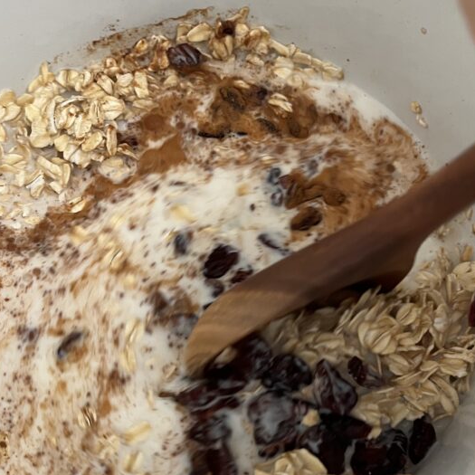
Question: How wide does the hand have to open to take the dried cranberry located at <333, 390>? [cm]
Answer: Approx. 0.8 centimeters.

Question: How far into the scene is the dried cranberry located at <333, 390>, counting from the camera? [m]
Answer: Approx. 0.236 meters.

